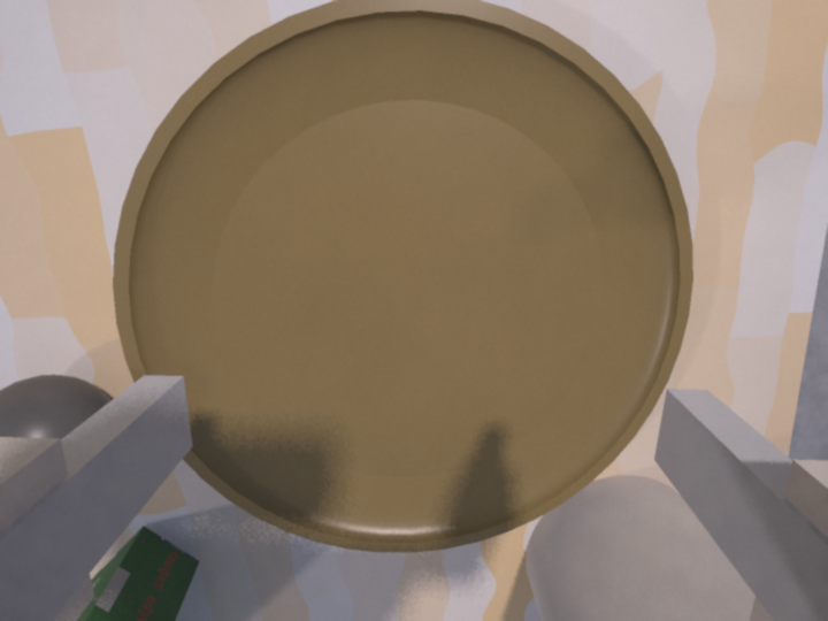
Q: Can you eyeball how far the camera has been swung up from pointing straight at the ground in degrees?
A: 18°
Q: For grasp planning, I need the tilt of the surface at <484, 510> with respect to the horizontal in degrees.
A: 28°
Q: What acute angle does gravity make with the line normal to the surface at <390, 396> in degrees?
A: 0°
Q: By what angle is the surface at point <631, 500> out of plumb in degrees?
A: 3°
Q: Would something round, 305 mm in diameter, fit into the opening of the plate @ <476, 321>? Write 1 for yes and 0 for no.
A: 0
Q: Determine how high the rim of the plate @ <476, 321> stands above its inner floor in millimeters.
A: 11 mm
